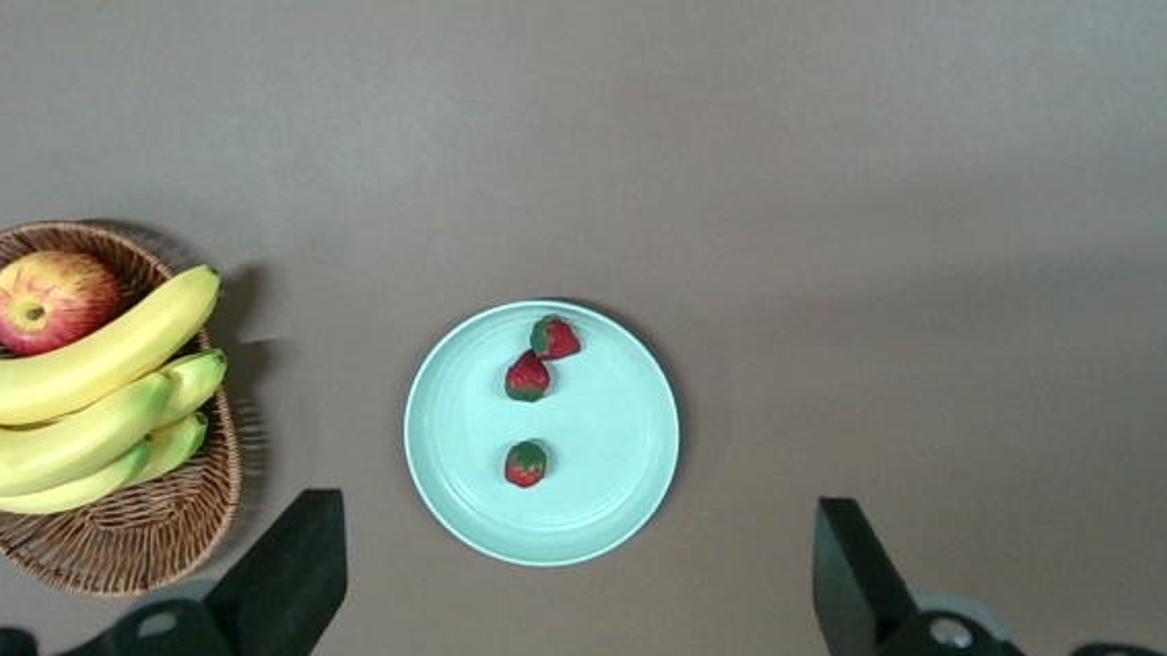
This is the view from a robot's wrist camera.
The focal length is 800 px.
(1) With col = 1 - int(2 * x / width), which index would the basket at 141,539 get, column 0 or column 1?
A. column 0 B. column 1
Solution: B
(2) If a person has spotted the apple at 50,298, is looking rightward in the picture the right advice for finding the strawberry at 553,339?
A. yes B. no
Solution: A
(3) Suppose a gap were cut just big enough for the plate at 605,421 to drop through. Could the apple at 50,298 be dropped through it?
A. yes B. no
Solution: A
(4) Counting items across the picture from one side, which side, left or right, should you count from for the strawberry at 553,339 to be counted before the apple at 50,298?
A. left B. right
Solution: B
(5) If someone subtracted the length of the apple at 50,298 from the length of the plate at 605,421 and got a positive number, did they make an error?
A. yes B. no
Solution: B
